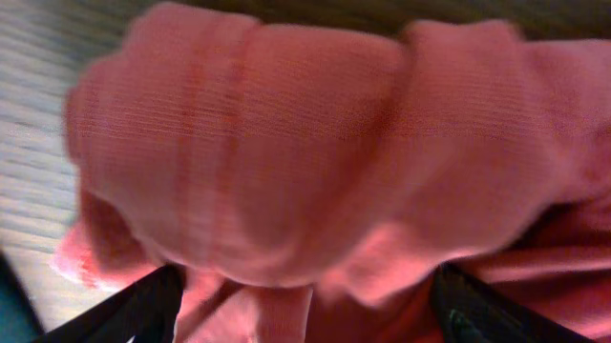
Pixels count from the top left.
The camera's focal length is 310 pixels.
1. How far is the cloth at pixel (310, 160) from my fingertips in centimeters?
5.0
